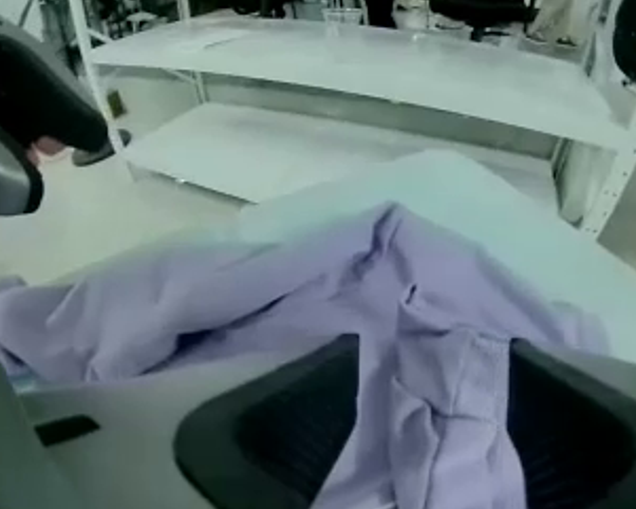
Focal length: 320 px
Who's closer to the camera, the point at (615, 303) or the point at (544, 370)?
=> point at (544, 370)
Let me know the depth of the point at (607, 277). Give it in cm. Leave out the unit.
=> 18.0
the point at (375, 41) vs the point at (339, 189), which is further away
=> point at (375, 41)
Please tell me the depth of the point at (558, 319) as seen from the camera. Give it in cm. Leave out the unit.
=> 16.4
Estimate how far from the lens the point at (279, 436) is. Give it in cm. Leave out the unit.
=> 7.7
